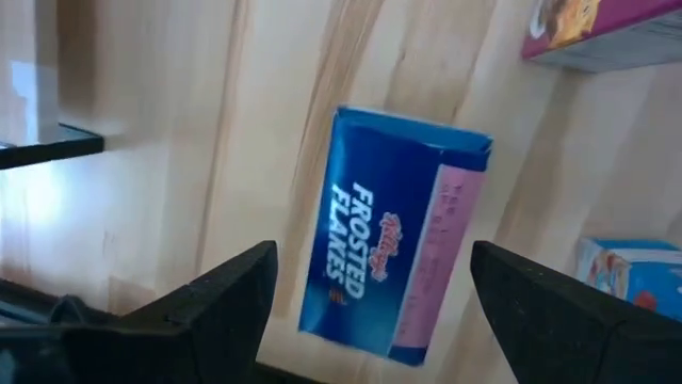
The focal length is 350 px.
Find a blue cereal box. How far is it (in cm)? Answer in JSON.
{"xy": [406, 164], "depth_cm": 9.0}
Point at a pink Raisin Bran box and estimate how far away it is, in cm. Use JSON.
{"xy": [590, 35], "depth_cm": 11.9}
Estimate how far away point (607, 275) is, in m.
0.184
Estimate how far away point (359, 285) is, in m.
0.100
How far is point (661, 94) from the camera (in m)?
0.189
